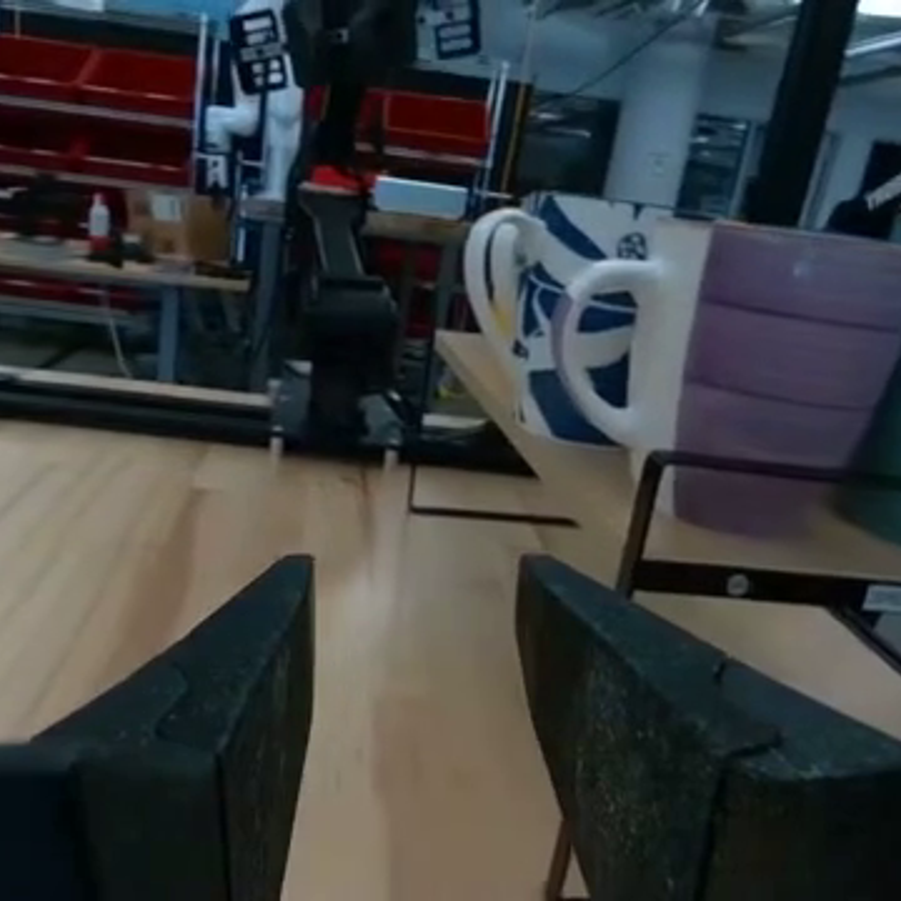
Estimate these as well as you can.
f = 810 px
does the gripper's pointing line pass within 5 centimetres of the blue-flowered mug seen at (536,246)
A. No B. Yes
A.
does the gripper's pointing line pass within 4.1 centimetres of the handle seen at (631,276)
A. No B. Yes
A.
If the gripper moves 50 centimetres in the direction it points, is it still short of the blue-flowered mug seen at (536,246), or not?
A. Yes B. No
B.
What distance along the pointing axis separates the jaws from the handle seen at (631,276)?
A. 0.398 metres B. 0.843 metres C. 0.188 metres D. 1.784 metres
C.
